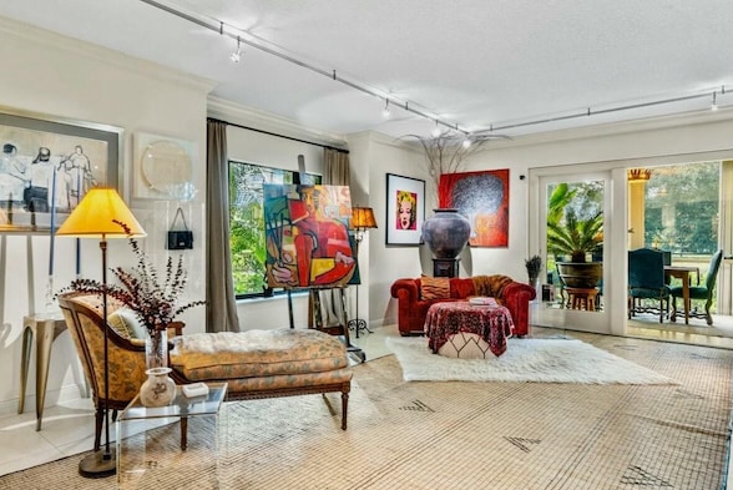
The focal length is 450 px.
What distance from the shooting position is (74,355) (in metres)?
3.42

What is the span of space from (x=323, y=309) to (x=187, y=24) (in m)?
3.70

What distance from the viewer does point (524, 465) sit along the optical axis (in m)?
2.45

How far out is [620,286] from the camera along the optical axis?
19.3ft

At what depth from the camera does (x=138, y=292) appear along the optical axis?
238cm

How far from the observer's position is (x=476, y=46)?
137 inches

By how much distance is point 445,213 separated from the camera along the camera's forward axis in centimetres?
634

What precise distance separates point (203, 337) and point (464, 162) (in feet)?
16.9

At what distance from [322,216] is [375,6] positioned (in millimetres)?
1876

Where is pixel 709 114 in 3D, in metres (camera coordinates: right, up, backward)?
(3.89, 1.48, -5.21)

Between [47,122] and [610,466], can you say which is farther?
[47,122]

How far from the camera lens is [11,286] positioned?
308 centimetres

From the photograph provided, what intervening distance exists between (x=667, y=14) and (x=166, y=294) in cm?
429

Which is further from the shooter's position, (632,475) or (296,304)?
(296,304)

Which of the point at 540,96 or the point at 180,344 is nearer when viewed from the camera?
the point at 180,344

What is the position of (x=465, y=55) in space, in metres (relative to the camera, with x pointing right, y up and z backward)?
(0.80, 1.52, -3.66)

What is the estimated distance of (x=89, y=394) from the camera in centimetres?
341

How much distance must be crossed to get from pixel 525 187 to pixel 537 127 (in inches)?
35.0

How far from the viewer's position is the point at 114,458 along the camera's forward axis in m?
2.42

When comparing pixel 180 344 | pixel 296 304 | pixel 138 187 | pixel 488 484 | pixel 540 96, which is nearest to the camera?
pixel 488 484

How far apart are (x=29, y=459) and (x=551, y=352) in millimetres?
4549

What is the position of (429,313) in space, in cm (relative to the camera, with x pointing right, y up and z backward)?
(69, -75, -497)

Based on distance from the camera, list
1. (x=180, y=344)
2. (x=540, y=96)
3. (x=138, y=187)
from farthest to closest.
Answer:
1. (x=540, y=96)
2. (x=138, y=187)
3. (x=180, y=344)
